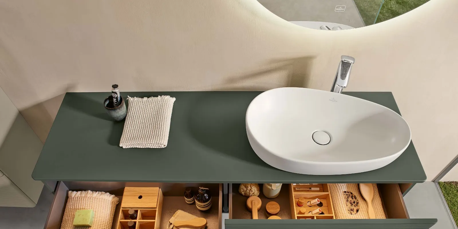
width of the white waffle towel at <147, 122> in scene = 0.7 ft
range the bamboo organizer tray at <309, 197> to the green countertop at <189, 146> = 2.0 ft
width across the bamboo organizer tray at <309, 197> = 0.5 ft
